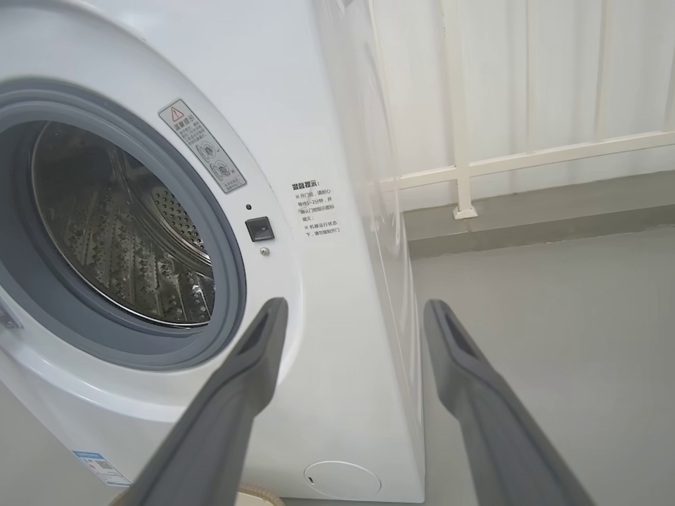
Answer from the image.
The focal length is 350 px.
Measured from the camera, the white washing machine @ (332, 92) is 230 mm away.
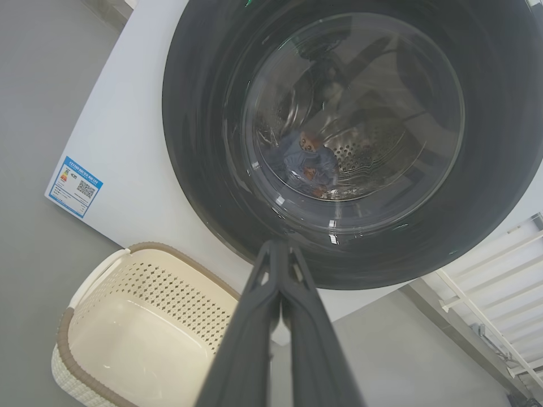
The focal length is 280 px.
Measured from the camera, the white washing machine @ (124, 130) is 401 mm away.
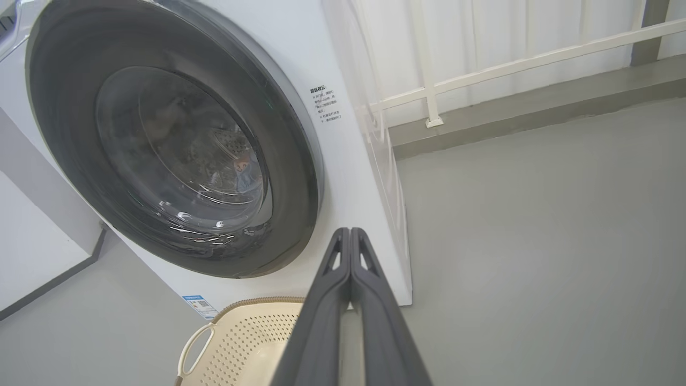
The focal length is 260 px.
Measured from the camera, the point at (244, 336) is 568 mm away.
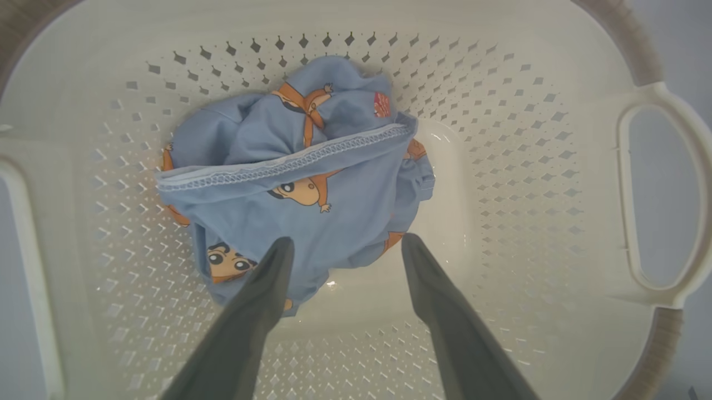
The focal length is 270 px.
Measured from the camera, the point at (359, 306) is 218 mm away.
